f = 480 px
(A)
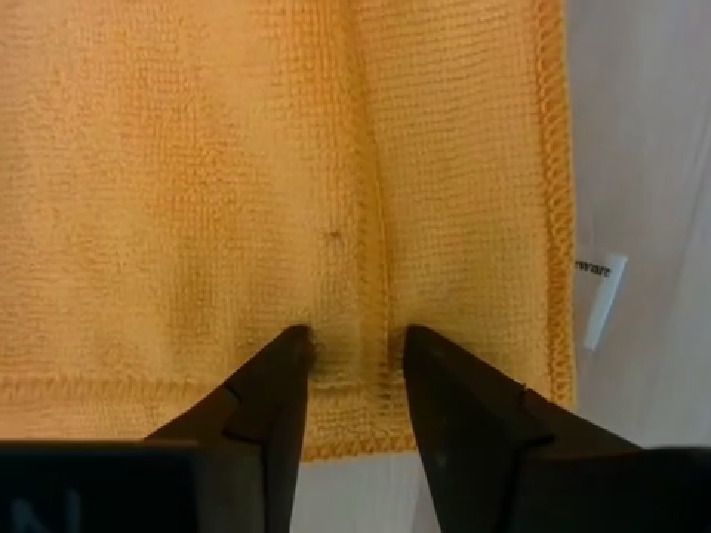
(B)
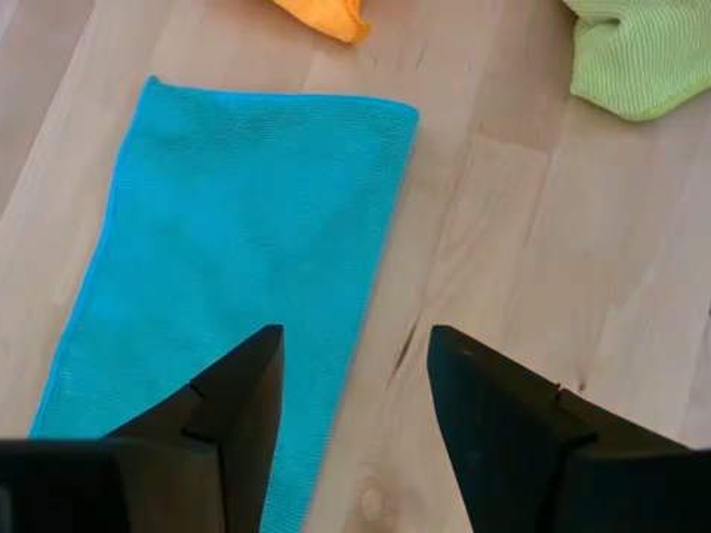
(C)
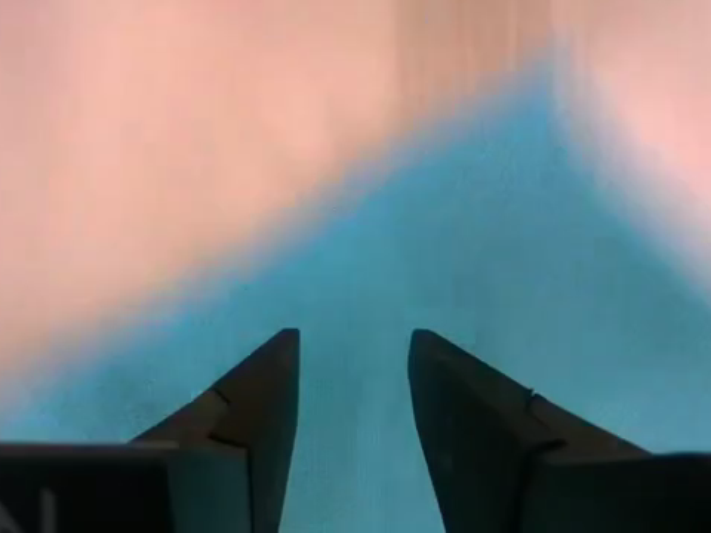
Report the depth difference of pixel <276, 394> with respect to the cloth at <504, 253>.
-2.6 in.
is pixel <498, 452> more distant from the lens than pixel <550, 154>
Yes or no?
No.
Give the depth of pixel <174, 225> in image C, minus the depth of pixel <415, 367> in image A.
1.2 in.
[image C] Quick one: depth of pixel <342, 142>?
5.4 in.
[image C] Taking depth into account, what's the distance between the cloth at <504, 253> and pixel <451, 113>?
1.7 in.
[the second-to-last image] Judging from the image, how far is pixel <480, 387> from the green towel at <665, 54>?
9.4 in.
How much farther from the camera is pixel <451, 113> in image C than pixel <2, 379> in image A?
1.4 in.
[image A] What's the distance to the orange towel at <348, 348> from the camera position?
4.1 in.
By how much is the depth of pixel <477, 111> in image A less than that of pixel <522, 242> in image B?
6.2 in.
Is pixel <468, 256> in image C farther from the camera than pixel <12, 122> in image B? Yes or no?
No.
